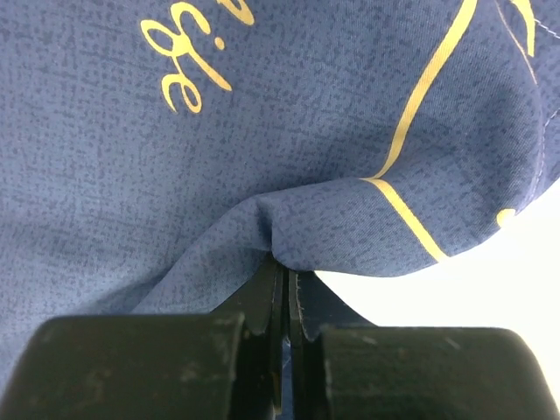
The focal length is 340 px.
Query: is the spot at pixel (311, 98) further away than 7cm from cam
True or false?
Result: true
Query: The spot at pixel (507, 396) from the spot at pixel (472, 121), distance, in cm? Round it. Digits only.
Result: 10
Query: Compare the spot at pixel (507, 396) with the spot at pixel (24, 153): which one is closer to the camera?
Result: spot at pixel (507, 396)
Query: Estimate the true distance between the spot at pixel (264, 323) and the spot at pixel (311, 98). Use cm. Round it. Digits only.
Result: 8
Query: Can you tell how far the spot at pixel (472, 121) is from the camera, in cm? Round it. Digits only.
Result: 11
